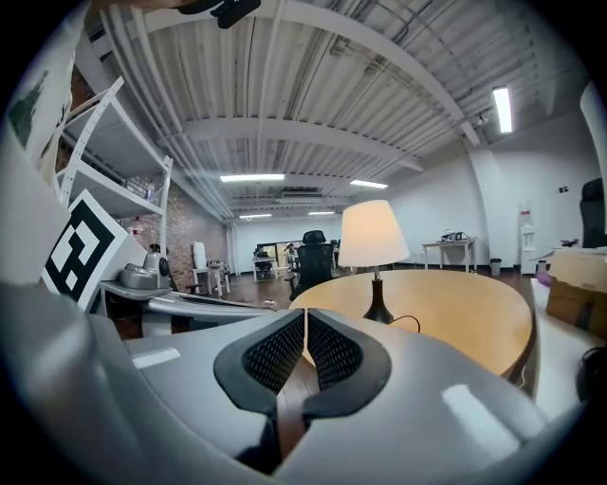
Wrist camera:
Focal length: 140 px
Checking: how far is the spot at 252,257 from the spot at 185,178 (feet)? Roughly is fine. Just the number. 11
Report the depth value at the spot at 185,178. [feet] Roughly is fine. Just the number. 8
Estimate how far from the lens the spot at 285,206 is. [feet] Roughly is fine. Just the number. 17
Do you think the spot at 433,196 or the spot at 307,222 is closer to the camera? spot at 433,196
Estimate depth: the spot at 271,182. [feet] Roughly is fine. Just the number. 12
